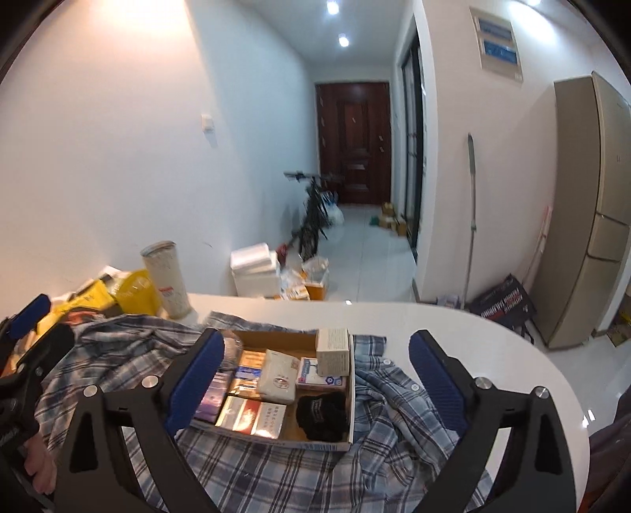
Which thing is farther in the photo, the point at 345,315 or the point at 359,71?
the point at 359,71

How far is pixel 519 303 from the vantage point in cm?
112.5

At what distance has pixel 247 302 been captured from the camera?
21.55 inches

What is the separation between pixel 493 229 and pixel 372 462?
151.6cm

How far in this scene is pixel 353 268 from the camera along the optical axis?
2.19 metres

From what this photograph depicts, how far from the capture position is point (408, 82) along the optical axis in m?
2.05

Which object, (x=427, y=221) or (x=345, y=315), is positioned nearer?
(x=345, y=315)

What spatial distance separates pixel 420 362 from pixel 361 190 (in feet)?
13.37

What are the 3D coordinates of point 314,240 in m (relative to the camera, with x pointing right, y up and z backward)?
(-0.003, 0.187, -1.997)

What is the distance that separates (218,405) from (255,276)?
3.987 feet

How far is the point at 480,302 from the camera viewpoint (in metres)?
1.35

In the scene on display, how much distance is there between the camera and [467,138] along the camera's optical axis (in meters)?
1.03

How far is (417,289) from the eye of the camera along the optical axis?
1.65 meters

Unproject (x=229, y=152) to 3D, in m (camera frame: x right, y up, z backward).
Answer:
(-0.543, 0.715, -1.373)

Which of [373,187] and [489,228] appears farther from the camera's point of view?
[373,187]

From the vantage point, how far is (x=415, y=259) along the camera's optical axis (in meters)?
2.27

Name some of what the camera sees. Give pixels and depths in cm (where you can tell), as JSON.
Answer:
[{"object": "white table", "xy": [492, 347], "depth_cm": 35.5}, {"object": "plaid shirt", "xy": [245, 477]}, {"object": "shallow box", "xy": [272, 444], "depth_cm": 23.2}, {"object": "beige carton", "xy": [333, 352], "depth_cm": 29.5}, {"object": "black cap", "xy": [322, 410], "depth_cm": 25.2}]

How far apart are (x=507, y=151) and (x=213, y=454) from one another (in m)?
1.74
